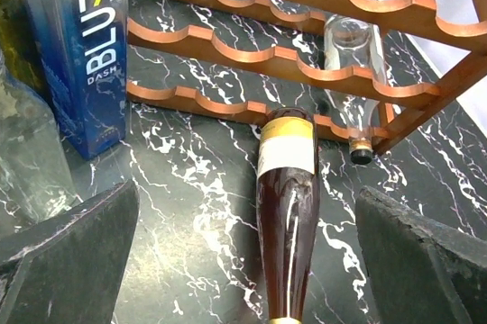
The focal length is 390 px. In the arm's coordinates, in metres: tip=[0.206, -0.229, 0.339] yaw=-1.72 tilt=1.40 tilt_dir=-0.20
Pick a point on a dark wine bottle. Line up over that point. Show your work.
Dark wine bottle: pixel (287, 166)
Spot straight below the gripper: (159, 300)
Error right in the picture ≈ 0.110 m
Error up in the picture ≈ 0.127 m
Picture right, in the arm's axes = (cos(yaw), sin(yaw)) = (cos(-1.72), sin(-1.72)) = (-0.149, -0.989)
Picture up, in the arm's axes = (-sin(yaw), cos(yaw)) = (0.989, -0.149)
Move = error right × picture right + error up × picture up = 0.110 × (-0.149, -0.989) + 0.127 × (0.989, -0.149) = (0.109, -0.128) m
Goal = tip + move = (0.206, -0.229) + (0.109, -0.128) = (0.315, -0.357) m
Length of the move = √(0.109² + (-0.128)²) = 0.168 m
Lined up to begin with (within 0.02 m)? 0.168 ≥ 0.02, so no
